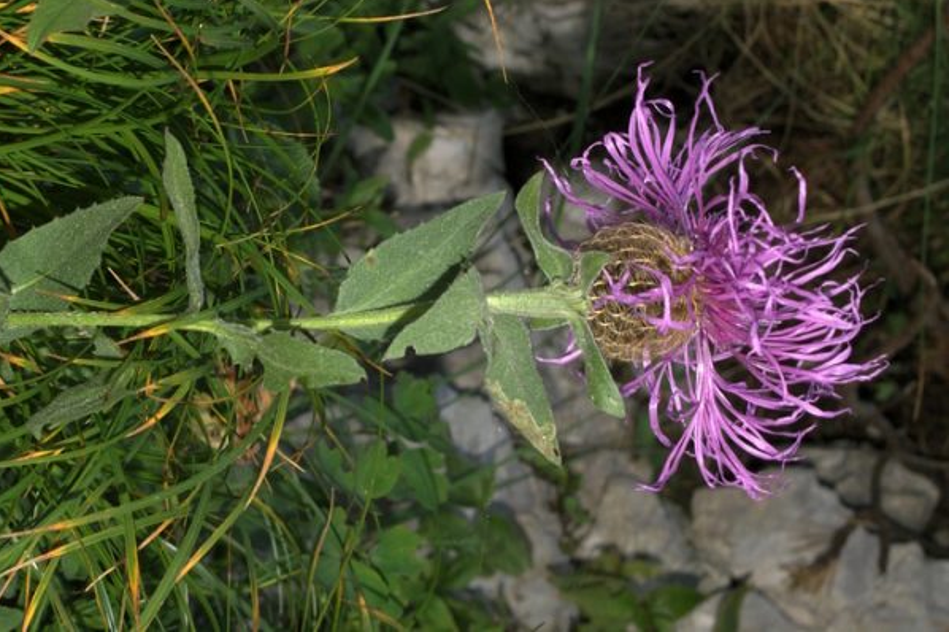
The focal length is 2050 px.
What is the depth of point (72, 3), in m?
0.29
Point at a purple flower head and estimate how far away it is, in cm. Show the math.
Location: (714, 292)
Opposite edges: (641, 67), (784, 461)
Span in the image = sqrt((784 - 641)**2 + (461 - 67)**2) = 419 px
True span ~ 6.2 cm
Distance from the camera = focal length * true span / span in the image = 2050 * 6.2 / 419 = 30.3 cm
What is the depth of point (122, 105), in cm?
31.2
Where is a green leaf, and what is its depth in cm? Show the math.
Location: (184, 216)
Opposite edges: (167, 129), (199, 308)
Span in the image = sqrt((199 - 167)**2 + (308 - 129)**2) = 182 px
True span ~ 2.5 cm
Distance from the camera = focal length * true span / span in the image = 2050 * 2.5 / 182 = 28.2 cm
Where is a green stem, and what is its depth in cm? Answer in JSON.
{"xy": [200, 323], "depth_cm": 29.3}
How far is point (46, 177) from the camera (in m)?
0.32
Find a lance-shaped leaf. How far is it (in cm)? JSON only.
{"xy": [35, 272], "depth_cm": 29.2}
